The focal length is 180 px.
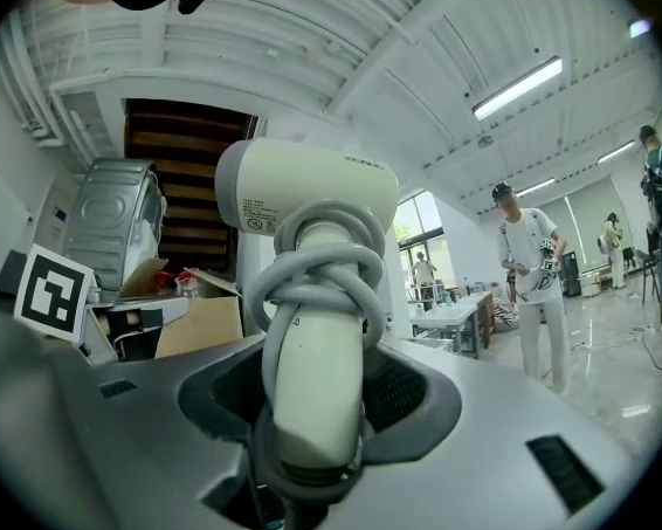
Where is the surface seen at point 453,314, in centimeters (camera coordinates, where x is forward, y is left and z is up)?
(149.7, -116.2, -48.1)

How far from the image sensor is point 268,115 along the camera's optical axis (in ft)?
3.89

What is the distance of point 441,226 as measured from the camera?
507.0 centimetres

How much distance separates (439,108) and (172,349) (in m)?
2.94

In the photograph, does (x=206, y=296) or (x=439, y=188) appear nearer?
(x=206, y=296)

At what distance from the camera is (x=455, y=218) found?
15.546ft

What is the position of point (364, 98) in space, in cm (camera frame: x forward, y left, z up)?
(133.0, -36.2, 164.8)

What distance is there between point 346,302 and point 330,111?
77.87 inches

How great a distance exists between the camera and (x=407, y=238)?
5675 mm

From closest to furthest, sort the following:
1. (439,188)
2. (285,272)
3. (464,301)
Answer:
(285,272), (464,301), (439,188)

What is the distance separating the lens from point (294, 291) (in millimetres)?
77

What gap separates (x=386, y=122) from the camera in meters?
1.63

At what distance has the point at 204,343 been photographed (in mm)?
596

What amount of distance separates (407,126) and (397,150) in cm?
38.7

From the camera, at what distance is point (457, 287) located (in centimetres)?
466.4

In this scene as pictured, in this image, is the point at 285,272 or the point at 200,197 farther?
the point at 200,197

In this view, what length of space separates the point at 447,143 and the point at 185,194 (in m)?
3.46
